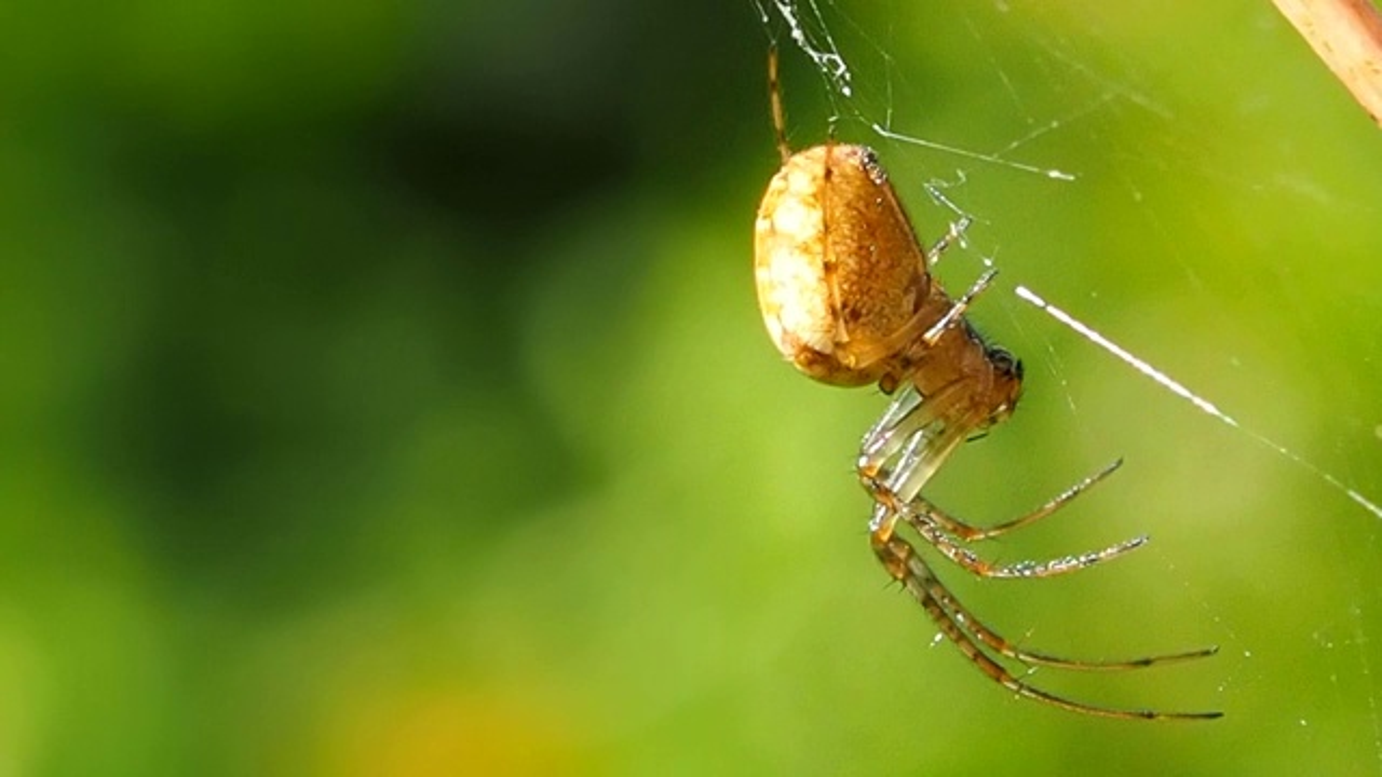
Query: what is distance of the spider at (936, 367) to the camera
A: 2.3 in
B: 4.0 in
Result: A: 2.3 in
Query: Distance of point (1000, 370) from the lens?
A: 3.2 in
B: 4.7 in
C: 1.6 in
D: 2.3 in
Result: D: 2.3 in
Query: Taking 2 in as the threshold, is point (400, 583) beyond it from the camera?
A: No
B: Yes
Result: B: Yes
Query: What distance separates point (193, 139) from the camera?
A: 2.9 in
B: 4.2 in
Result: A: 2.9 in
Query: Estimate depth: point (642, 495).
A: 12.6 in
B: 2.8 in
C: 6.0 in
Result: B: 2.8 in
